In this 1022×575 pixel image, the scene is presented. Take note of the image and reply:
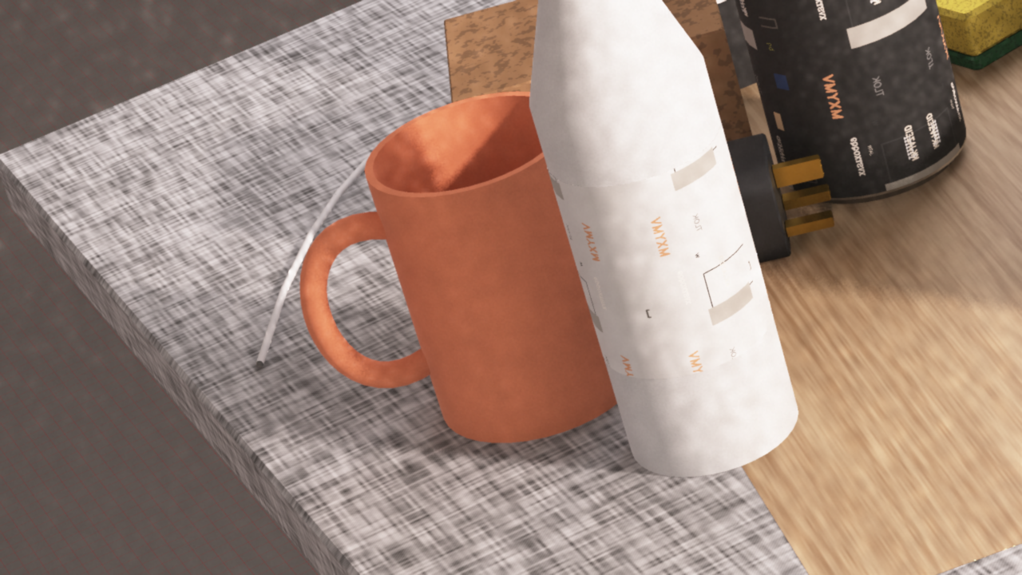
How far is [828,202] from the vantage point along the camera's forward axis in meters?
1.374

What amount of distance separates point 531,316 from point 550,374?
2.4 centimetres

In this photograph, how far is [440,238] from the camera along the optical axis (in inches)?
48.93

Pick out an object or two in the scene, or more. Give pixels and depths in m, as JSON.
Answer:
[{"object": "mug", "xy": [473, 275], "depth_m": 1.247}]

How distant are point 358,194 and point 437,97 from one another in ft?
0.277

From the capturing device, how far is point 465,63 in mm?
1407

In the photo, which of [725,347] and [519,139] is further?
[519,139]

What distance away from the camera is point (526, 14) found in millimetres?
1433

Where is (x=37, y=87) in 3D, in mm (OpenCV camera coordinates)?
(-549, -232, 4139)

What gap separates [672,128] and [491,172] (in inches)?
6.06

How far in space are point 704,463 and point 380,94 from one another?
407 millimetres

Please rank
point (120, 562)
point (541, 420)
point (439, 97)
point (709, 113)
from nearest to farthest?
point (709, 113) < point (541, 420) < point (439, 97) < point (120, 562)

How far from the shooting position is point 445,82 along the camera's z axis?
157.4 centimetres

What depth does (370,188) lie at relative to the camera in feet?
4.135

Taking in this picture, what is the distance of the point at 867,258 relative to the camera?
1329 millimetres

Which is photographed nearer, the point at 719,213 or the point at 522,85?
the point at 719,213

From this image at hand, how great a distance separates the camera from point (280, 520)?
1322mm

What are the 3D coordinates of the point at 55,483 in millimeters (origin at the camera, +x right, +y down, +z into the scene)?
(-418, 180, 3283)
